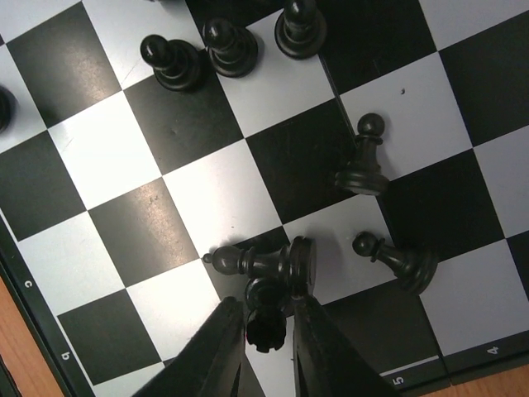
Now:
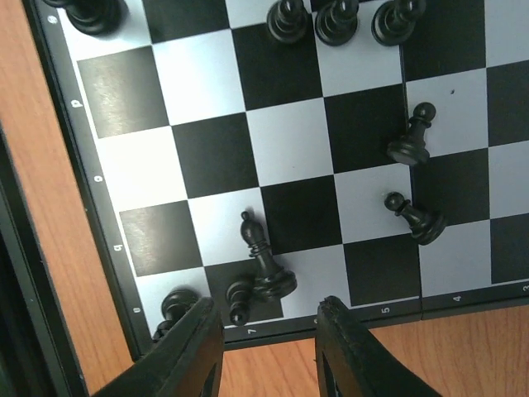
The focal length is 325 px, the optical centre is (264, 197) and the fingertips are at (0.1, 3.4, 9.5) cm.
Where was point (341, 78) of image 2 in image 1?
[259, 110]
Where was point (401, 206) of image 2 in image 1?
[373, 249]
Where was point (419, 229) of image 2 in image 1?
[404, 274]
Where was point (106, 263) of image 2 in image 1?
[57, 375]
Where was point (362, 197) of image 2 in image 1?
[326, 245]
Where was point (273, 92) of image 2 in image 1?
[185, 146]
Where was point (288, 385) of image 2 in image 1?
out of view
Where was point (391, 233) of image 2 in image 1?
[374, 283]
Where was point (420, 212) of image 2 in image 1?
[400, 253]
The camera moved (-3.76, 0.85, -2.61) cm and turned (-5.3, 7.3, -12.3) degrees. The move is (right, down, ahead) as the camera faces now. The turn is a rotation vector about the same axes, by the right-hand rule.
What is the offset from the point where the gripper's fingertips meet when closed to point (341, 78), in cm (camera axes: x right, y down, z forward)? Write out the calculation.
In image 1: (259, 110)
Lens distortion: small
Corrected for the turn = (259, 110) rotated by (5.3, -7.3, 12.3) degrees = (240, 73)
Shift in x = 240 - 341 = -101 px
Pixels from centre = 240 - 264 = -24 px
Depth = (focal length * move right - pixels from centre * move ahead) / shift = (325 * (-3.76) - (-24) * (-2.61)) / (-101) = (-1222 - 62.64) / (-101) = -1284.64 / (-101) = 12.7 cm
Right of the camera = (x - centre x) * depth / focal length = (341 - 264) * 12.7 / 325 = 3.0 cm
Down from the camera = (y - centre y) * depth / focal length = (78 - 197) * 12.7 / 325 = -4.7 cm
Offset = (right, down, depth) - fingertips = (3.0, -4.7, 12.7) - (0.1, 3.4, 9.5) = (2.9, -8.1, 3.2) cm
Between the fingers? no
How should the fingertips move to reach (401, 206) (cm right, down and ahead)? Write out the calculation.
In image 1: (373, 249)
Lens distortion: small
Corrected for the turn = (373, 249) rotated by (5.3, -7.3, 12.3) degrees = (318, 234)
Shift in x = 318 - 401 = -83 px
Pixels from centre = 318 - 264 = 54 px
Depth = (focal length * move right - pixels from centre * move ahead) / shift = (325 * (-3.76) - 54 * (-2.61)) / (-83) = (-1222 - (-140.94)) / (-83) = -1081.06 / (-83) = 13.0 cm
Right of the camera = (x - centre x) * depth / focal length = (401 - 264) * 13.0 / 325 = 5.5 cm
Down from the camera = (y - centre y) * depth / focal length = (206 - 197) * 13.0 / 325 = 0.4 cm
Offset = (right, down, depth) - fingertips = (5.5, 0.4, 13.0) - (0.1, 3.4, 9.5) = (5.4, -3.0, 3.5) cm
Between the fingers? no
